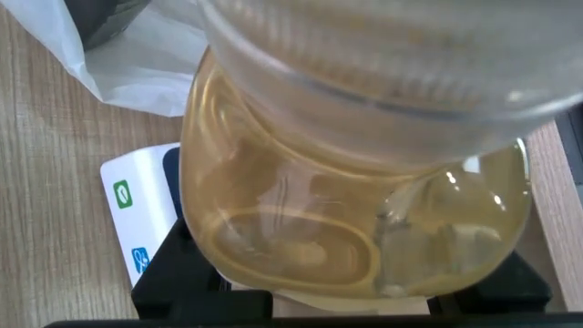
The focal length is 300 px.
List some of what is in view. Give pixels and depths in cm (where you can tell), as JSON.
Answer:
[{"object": "scanner", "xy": [137, 227], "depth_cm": 19.1}, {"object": "bottle", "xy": [354, 210]}]

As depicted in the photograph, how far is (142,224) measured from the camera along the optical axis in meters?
0.189

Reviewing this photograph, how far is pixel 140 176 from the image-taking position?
184 millimetres

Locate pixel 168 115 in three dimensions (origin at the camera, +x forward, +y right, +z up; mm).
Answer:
(218, -90, 36)

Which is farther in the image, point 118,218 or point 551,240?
point 551,240

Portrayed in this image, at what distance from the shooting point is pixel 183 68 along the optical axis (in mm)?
275

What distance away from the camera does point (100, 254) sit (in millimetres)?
198

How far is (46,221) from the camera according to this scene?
17.9cm

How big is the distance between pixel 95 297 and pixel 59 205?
0.208 ft

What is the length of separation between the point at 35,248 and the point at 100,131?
3.34 inches

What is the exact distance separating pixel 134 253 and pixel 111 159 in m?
0.071

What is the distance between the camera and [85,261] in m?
0.190

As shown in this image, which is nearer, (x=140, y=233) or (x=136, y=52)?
(x=140, y=233)

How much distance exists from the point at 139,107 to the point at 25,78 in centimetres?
6.8

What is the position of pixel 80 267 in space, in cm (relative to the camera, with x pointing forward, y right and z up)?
(18.8, -13.4, -6.6)

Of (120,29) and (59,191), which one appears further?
(120,29)

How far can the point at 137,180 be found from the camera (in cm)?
18.6

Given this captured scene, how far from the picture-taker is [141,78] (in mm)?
214
